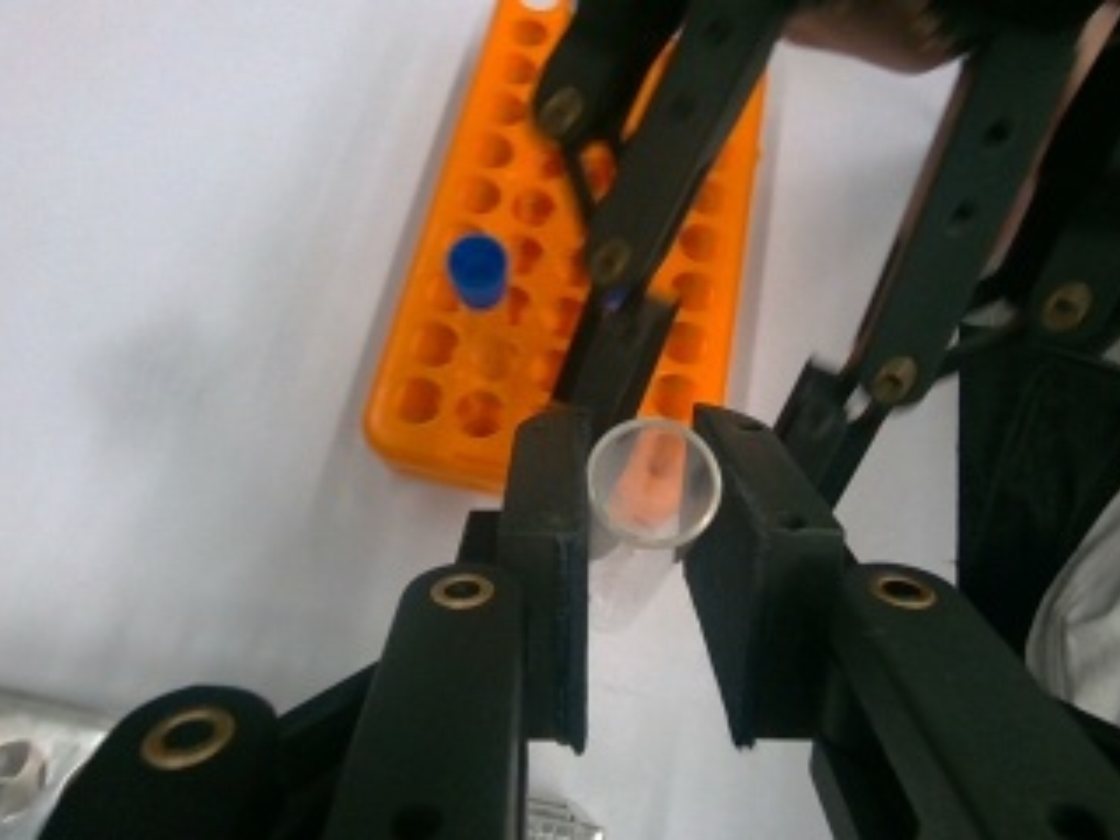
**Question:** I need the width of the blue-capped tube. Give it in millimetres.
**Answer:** 14mm

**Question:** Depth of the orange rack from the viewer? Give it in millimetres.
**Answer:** Approximately 297mm.

